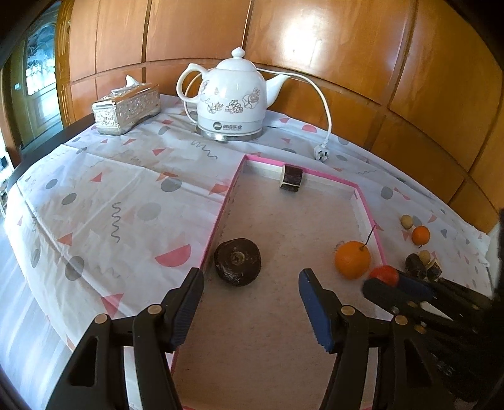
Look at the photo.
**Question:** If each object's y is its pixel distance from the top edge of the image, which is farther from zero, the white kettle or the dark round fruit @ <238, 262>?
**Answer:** The dark round fruit

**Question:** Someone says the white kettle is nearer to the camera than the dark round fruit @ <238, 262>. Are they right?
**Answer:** No

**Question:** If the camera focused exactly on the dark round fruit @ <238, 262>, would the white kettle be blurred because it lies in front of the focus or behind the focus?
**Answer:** Behind the focus

